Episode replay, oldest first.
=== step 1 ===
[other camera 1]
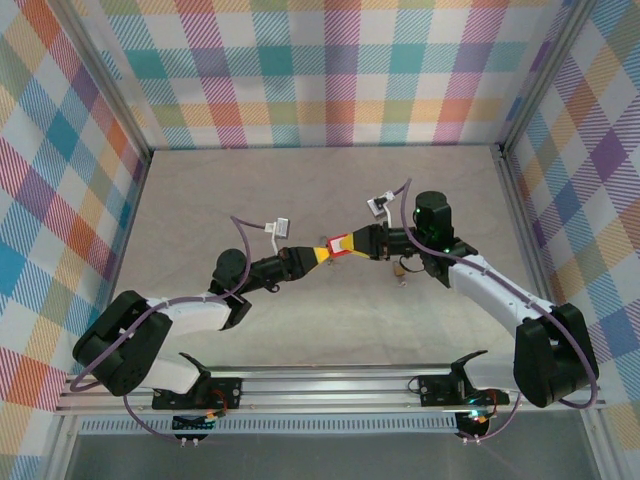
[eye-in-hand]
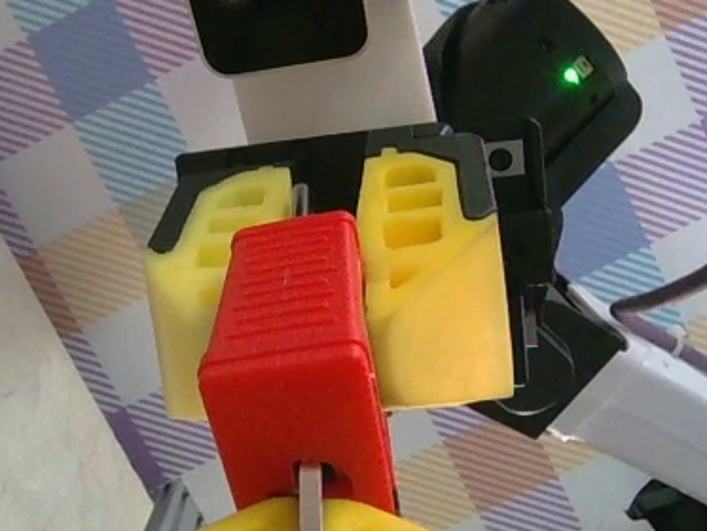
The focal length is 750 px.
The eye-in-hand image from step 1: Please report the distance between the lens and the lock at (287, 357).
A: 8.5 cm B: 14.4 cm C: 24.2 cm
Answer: A: 8.5 cm
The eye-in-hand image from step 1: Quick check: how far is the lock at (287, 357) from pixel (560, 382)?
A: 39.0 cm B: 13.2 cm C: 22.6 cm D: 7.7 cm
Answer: C: 22.6 cm
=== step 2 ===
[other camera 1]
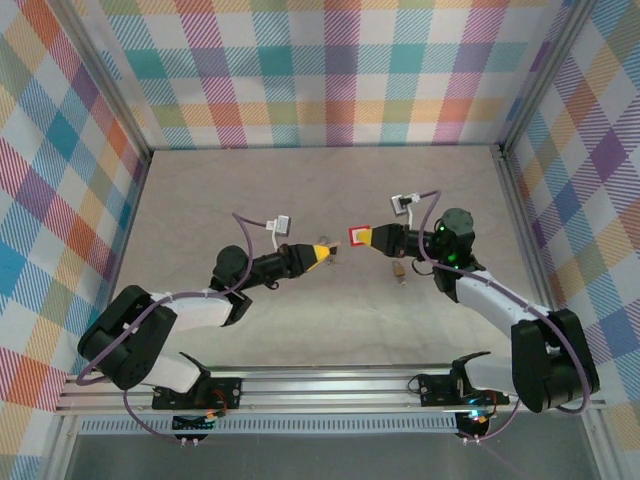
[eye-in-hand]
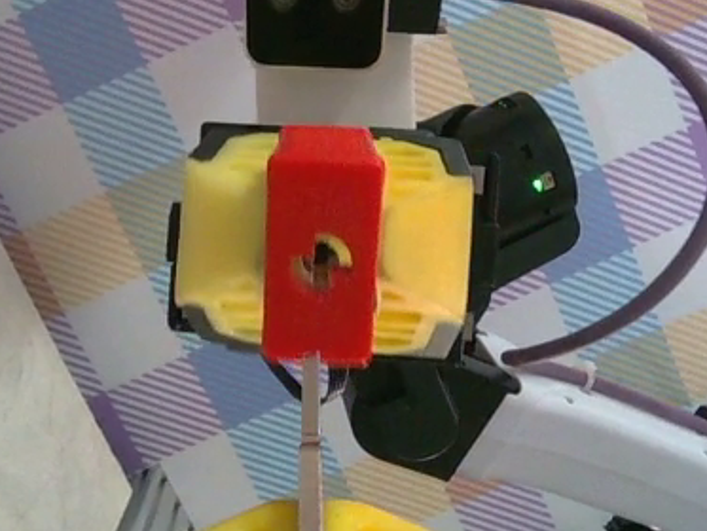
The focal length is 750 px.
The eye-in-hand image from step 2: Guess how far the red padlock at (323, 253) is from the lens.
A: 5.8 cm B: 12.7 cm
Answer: B: 12.7 cm
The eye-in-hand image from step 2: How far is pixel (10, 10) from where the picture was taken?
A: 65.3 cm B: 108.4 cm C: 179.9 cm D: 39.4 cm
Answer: A: 65.3 cm
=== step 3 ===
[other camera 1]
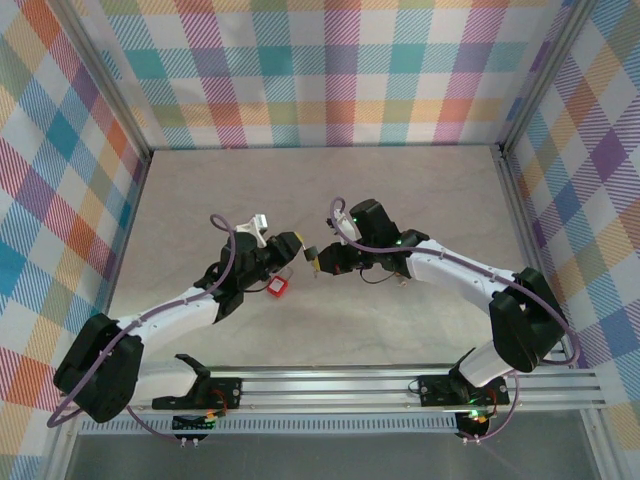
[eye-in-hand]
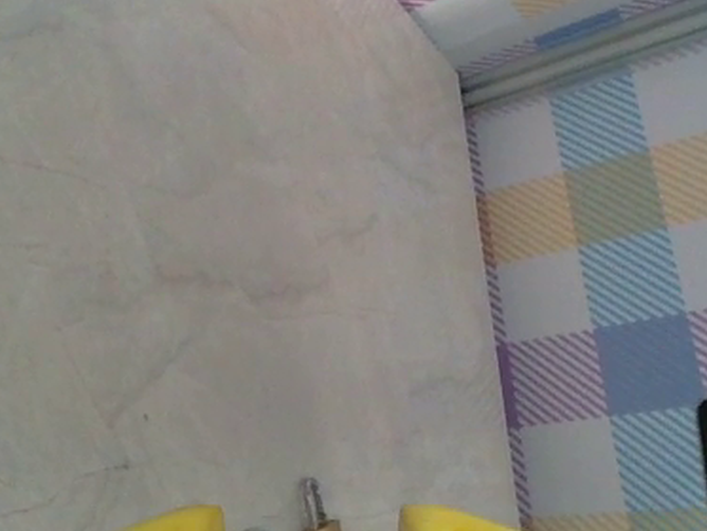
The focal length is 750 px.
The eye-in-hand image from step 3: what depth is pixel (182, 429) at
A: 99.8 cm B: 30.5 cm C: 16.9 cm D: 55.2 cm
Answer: B: 30.5 cm
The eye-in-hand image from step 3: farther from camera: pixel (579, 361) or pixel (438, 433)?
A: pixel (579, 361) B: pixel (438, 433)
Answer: A: pixel (579, 361)
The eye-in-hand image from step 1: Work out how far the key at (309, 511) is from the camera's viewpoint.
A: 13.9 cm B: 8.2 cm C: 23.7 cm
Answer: B: 8.2 cm
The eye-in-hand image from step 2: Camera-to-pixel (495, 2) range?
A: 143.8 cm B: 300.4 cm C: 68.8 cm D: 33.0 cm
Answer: C: 68.8 cm
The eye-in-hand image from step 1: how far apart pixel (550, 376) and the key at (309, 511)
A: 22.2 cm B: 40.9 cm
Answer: A: 22.2 cm
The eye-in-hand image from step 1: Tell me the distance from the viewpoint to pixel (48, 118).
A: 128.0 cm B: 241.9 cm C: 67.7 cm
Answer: C: 67.7 cm
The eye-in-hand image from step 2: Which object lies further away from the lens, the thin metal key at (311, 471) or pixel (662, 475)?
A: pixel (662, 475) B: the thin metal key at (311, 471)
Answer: A: pixel (662, 475)
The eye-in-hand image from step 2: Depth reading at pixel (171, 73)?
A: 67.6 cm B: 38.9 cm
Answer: A: 67.6 cm
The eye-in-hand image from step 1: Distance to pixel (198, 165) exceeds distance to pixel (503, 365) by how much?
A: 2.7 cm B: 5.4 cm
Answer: B: 5.4 cm
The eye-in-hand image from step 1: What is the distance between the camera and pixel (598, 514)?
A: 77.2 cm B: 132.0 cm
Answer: A: 77.2 cm
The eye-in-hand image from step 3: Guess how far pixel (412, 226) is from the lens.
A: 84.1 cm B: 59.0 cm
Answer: B: 59.0 cm
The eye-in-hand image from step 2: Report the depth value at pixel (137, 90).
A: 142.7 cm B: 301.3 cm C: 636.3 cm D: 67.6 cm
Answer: D: 67.6 cm
